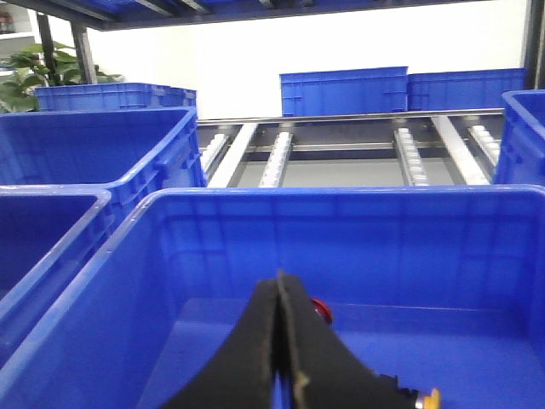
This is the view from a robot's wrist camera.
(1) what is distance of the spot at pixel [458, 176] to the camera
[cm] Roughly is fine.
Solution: 83 cm
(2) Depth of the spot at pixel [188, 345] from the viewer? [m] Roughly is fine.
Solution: 0.49 m
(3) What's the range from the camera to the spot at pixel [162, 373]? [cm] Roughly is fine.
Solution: 46 cm
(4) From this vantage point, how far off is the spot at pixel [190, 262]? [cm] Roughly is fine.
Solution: 52 cm
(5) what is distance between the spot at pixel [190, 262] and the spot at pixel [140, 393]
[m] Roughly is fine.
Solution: 0.15 m
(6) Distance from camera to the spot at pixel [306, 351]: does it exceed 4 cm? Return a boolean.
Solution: true
